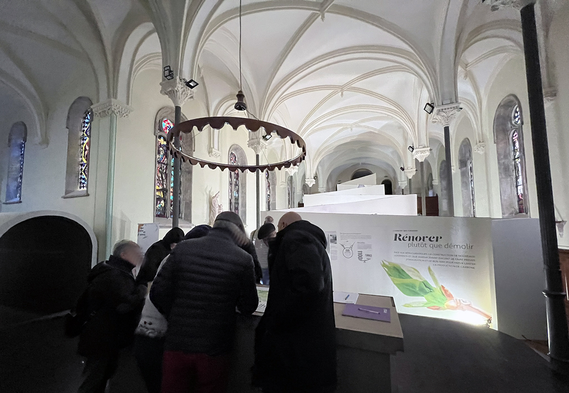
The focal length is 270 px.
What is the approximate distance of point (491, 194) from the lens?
8.78 metres

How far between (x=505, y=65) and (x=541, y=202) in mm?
7198

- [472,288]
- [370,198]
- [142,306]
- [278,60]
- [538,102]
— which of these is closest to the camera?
[142,306]

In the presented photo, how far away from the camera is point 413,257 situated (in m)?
4.13

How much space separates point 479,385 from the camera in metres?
2.36

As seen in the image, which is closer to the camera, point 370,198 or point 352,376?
point 352,376

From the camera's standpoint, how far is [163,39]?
5.41 metres

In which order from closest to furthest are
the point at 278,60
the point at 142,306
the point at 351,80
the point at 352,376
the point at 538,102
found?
the point at 352,376 → the point at 142,306 → the point at 538,102 → the point at 278,60 → the point at 351,80

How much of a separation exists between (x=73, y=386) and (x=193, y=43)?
19.2 feet

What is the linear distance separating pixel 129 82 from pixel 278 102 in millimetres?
4259

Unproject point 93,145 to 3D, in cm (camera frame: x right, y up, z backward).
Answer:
(-496, 132, -699)

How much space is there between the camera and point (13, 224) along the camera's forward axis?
168 inches

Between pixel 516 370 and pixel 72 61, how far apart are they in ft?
37.1

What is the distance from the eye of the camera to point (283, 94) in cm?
909

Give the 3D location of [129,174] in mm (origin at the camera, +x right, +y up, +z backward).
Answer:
(-3986, 568, -6934)

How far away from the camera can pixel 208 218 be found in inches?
371

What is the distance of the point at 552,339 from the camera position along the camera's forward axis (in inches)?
106

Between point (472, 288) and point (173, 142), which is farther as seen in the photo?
point (173, 142)

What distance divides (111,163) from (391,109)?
10551 millimetres

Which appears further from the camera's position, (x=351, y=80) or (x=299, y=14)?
(x=351, y=80)

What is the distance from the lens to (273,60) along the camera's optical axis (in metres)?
7.97

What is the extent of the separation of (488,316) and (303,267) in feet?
11.8

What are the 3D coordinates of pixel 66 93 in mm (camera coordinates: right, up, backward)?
(-6447, 3065, -7969)
